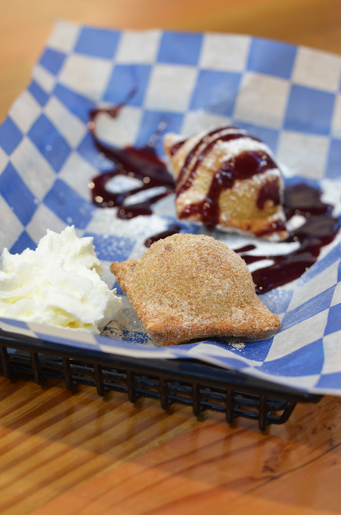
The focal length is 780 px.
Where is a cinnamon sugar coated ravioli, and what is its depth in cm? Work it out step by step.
Position in the image: (193, 291)
Endpoints: (111, 266), (277, 317)
Size in pixels = √((277 - 111)² + (317 - 266)²) = 174 px
Real size ≈ 6.2 cm
Distance = focal length · real size / size in pixels = 780 · 6.2 / 174 = 27.8 cm
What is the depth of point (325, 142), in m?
0.407
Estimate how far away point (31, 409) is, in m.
0.253
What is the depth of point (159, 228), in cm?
35.4
